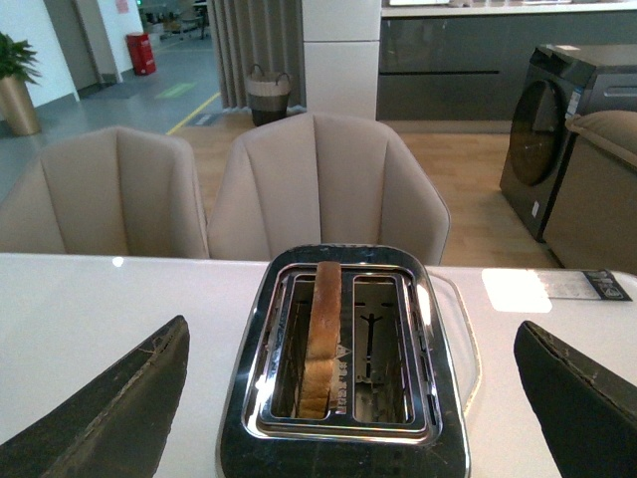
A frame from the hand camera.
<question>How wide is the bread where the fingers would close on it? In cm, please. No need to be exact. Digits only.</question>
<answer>2</answer>
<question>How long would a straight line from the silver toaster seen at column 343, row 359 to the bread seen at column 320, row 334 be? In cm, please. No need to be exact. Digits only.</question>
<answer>4</answer>
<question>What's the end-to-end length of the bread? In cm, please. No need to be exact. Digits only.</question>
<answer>11</answer>
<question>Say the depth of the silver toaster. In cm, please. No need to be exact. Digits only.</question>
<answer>28</answer>
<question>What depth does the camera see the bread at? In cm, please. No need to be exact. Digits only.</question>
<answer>25</answer>
